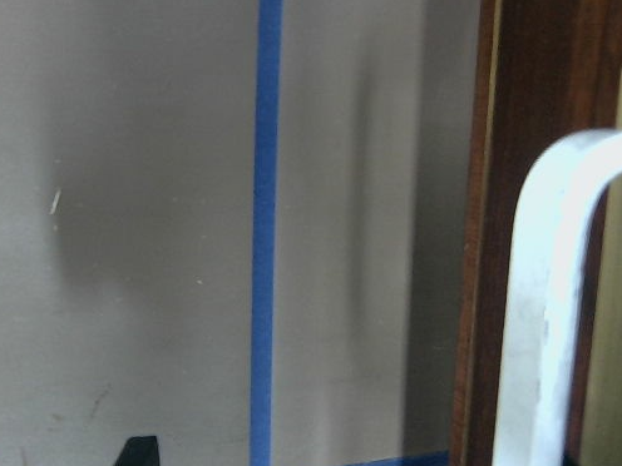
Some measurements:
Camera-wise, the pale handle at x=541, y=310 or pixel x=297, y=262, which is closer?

the pale handle at x=541, y=310

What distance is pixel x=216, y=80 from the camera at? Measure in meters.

0.243 meters

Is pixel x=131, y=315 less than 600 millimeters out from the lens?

yep

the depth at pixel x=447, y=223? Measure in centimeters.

29.2 centimeters

